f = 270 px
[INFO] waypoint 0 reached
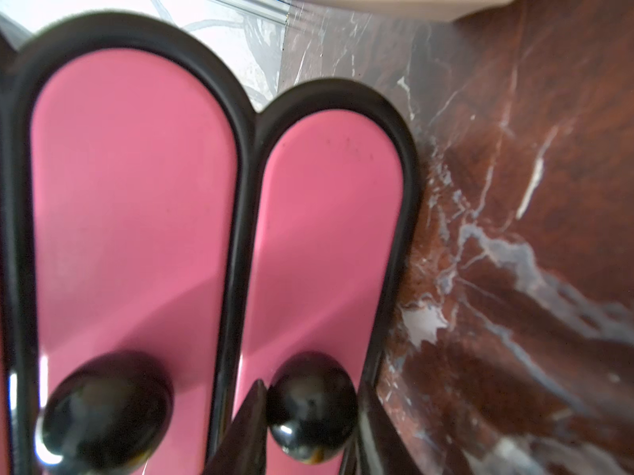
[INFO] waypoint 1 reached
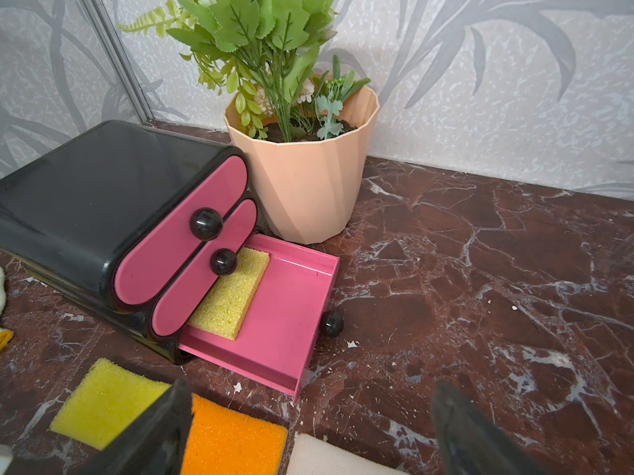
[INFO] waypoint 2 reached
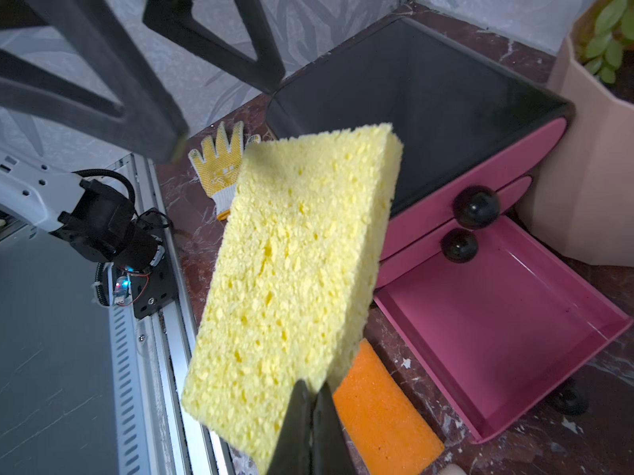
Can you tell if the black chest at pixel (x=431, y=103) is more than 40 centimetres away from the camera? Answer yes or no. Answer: no
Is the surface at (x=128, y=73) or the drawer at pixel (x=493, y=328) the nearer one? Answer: the surface at (x=128, y=73)
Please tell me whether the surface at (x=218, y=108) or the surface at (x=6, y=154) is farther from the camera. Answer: the surface at (x=218, y=108)
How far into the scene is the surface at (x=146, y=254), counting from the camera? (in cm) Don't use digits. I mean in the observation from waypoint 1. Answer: twenty-two centimetres
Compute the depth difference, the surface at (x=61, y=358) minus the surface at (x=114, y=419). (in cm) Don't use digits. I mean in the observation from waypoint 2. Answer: six centimetres
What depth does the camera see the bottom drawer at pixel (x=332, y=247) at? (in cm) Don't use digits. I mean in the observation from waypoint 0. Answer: nine centimetres
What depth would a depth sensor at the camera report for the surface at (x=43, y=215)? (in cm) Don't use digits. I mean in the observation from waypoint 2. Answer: thirty centimetres
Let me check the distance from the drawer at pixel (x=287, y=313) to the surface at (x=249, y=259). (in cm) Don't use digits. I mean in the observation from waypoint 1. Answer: nine centimetres
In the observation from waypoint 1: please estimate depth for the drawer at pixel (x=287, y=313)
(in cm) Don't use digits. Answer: thirty-five centimetres
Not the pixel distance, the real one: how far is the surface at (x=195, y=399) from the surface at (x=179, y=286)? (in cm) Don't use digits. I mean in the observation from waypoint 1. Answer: twelve centimetres
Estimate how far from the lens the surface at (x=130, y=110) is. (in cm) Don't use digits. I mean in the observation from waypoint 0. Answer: seven centimetres
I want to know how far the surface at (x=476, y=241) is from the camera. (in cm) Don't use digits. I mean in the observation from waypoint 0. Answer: eight centimetres
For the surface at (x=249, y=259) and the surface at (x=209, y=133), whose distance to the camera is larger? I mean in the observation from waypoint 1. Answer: the surface at (x=209, y=133)
